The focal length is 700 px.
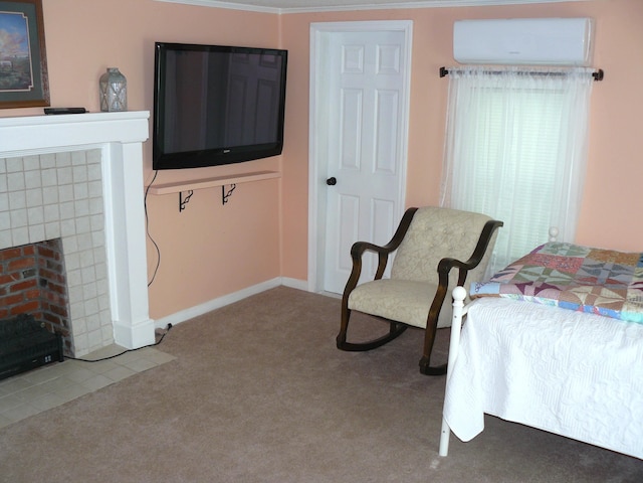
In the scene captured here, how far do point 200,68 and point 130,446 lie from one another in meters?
2.27

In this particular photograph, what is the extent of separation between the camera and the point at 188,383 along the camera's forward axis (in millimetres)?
3850

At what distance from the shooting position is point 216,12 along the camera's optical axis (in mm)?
4598

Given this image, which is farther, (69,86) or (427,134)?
(427,134)

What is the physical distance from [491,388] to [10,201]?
2589 mm

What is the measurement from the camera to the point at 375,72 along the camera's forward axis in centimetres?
489

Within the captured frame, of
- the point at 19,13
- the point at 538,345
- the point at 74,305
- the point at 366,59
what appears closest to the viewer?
the point at 538,345

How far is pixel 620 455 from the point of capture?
3227 millimetres

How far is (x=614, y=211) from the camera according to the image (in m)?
4.04

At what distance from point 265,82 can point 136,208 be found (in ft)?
4.43

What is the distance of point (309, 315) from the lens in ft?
16.1

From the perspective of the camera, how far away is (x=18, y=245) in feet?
12.3

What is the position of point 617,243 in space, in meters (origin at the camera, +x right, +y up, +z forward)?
(1.72, -0.01, 4.07)

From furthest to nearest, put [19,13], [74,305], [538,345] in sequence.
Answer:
[74,305] > [19,13] > [538,345]

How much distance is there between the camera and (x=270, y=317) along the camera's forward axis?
4.86 m

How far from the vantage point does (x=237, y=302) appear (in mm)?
5164

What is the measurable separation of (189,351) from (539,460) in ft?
6.98

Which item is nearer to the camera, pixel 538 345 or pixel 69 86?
pixel 538 345

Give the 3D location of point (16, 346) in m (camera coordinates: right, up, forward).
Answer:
(-1.67, -0.58, 3.84)

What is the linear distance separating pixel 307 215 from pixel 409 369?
169 centimetres

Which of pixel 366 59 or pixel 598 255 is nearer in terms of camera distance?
pixel 598 255

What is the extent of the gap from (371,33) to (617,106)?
5.72ft

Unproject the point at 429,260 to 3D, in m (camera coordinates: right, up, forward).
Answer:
(0.68, -0.12, 4.38)
